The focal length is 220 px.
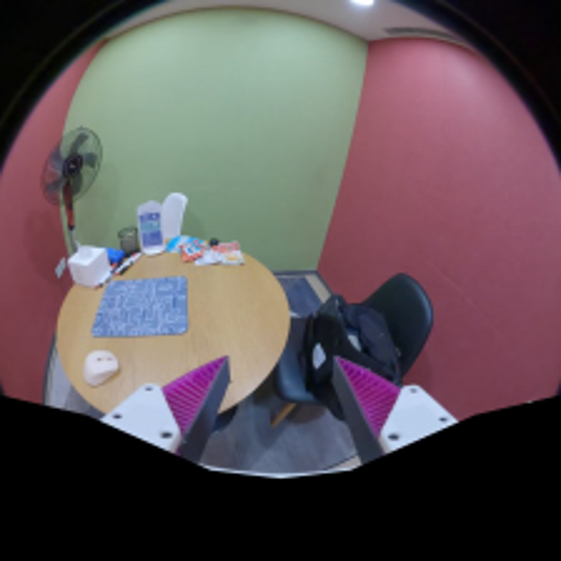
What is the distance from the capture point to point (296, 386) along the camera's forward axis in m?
0.738

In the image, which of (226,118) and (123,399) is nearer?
(123,399)

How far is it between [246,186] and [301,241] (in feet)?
2.367

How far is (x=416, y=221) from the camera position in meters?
1.083

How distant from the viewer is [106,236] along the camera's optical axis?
4.217 ft

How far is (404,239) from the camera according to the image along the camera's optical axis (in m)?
1.191

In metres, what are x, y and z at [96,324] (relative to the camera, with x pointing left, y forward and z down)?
(0.517, 0.434, 0.125)

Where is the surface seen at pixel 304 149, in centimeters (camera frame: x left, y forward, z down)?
(-17.7, 144.4, -99.0)

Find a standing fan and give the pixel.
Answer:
(76,171)

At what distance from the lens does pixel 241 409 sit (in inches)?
41.59

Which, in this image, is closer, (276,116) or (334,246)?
(276,116)

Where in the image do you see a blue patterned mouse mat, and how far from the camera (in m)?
[144,309], 0.533 m

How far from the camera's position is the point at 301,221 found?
1.838 m

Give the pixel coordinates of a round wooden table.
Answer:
(226, 339)

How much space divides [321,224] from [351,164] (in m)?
0.614

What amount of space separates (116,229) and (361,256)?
1917mm

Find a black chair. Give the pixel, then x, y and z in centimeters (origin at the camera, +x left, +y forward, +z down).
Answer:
[409,314], at (-51.3, 76.0, 13.8)

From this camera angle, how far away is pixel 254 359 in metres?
0.492

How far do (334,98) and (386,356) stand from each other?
175.8cm

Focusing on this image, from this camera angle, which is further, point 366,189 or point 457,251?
point 366,189

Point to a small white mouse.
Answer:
[101,366]

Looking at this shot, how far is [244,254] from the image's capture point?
0.884 meters
